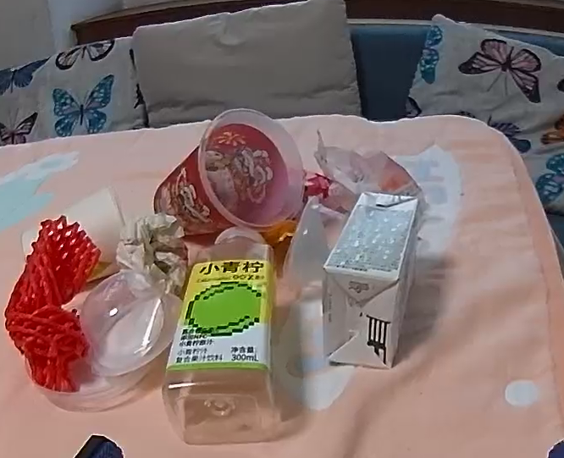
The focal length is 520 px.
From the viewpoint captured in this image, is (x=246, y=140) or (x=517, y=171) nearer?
(x=246, y=140)

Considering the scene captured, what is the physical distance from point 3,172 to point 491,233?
656 mm

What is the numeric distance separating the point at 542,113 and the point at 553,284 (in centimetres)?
96.9

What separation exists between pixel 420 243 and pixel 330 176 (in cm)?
9.1

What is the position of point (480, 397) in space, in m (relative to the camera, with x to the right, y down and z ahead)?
(0.108, 0.091, 0.261)

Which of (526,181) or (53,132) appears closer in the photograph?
(526,181)

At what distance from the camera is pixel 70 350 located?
292 millimetres

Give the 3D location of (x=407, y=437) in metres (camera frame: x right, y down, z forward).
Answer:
(0.063, 0.105, 0.243)

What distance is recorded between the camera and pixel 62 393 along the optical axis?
293mm

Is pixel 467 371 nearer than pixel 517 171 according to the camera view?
Yes

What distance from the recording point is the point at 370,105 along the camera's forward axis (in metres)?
1.37

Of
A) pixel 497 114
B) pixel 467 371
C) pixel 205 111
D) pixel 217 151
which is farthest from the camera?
pixel 205 111

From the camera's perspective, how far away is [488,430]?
9.45 inches

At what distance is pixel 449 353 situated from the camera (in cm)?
29.3

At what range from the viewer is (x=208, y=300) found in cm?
29.2

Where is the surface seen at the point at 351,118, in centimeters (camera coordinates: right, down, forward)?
(9.2, -15.2, 70.1)

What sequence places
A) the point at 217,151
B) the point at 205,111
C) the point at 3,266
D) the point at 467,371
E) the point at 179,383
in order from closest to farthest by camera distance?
the point at 179,383
the point at 467,371
the point at 217,151
the point at 3,266
the point at 205,111

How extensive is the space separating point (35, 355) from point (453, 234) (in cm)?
32.9

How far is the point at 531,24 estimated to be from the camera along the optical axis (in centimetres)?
145.6

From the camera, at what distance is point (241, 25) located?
1.30 m

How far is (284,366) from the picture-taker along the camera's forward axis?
302mm

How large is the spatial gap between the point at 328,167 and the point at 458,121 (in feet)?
1.11

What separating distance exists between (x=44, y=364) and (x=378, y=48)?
123.9cm
